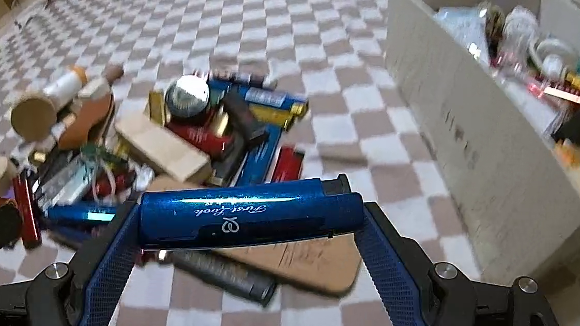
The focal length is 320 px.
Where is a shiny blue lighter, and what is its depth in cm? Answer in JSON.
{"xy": [309, 207], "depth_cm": 10.3}
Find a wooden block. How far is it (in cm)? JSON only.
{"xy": [169, 154], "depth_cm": 27.6}
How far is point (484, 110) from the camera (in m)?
0.163
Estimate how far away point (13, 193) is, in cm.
26.3
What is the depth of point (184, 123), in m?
0.322
